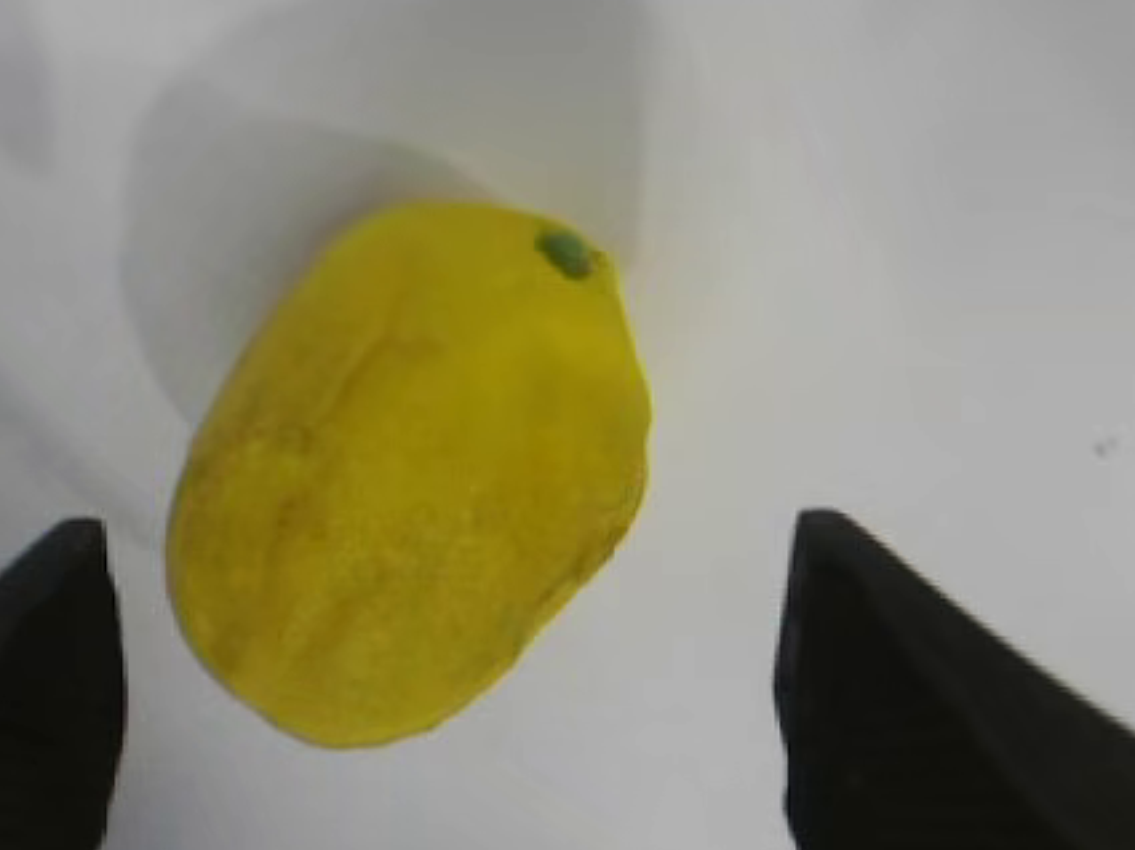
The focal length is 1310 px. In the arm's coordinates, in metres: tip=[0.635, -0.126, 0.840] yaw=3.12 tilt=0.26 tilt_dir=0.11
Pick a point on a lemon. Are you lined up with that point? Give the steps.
Lemon: at (415, 461)
Going straight down, the gripper lands at: (459, 557)
Error right in the image ≈ -0.004 m
Error up in the image ≈ 0.010 m
Image right, in the arm's axes = (cos(yaw), sin(yaw)) = (cos(3.12), sin(3.12)) = (-1.000, 0.022)
Image up, in the arm's axes = (-sin(yaw), cos(yaw)) = (-0.022, -1.000)
Move = error right · image right + error up · image up = -0.004 · (-1.000, 0.022) + 0.010 · (-0.022, -1.000) = (0.004, -0.010) m
New position = tip + move = (0.635, -0.126) + (0.004, -0.010) = (0.639, -0.136) m
Length of the move = √(0.004² + (-0.010)²) = 0.011 m
Lined up (within 0.02 m)? 0.011 < 0.02, so yes
